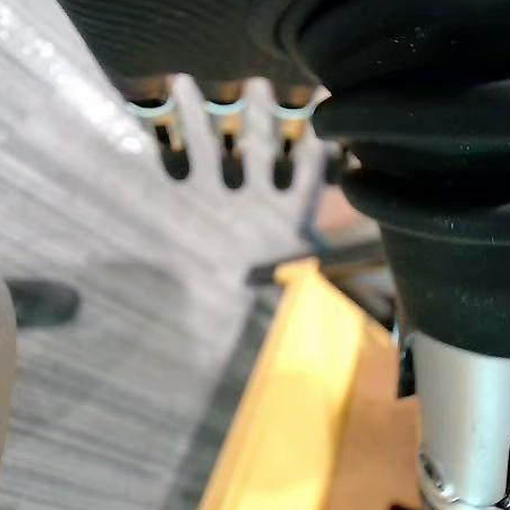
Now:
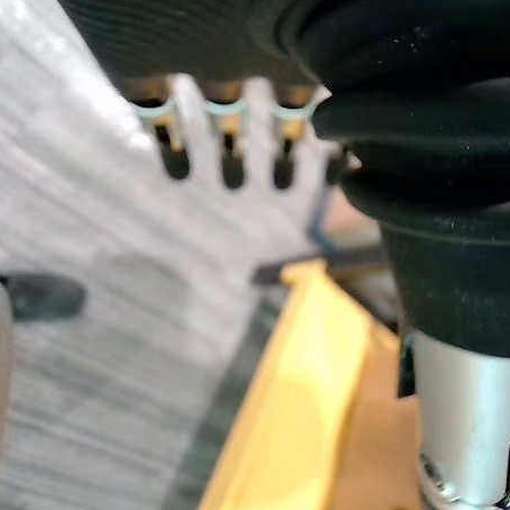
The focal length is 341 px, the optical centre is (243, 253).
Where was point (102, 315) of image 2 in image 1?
[96, 320]
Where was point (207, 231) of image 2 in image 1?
[200, 233]
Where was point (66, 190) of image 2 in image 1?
[57, 196]
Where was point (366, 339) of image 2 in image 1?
[360, 336]
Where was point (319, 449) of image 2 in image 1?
[316, 446]
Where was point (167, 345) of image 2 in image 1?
[162, 347]
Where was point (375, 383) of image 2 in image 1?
[370, 379]
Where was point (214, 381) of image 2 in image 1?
[210, 382]
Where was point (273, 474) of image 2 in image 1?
[272, 472]
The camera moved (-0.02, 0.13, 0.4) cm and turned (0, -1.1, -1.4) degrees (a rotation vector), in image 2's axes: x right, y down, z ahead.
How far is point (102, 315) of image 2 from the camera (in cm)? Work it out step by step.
Same point in image 1: (96, 320)
Lens distortion: small
With the camera's turn undone = (96, 320) rotated by (0, 1.1, 1.4) degrees = (102, 316)
Disparity in y = 316 - 315 = 1 px, too small to triangulate
Depth by eye ≈ 53.0 cm
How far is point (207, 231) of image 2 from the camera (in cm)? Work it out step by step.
Same point in image 1: (200, 233)
Lens distortion: small
With the camera's turn undone = (200, 233) rotated by (0, 1.1, 1.4) degrees = (207, 232)
Disparity in y = 232 - 231 = 1 px, too small to triangulate
Depth by eye ≈ 64.6 cm
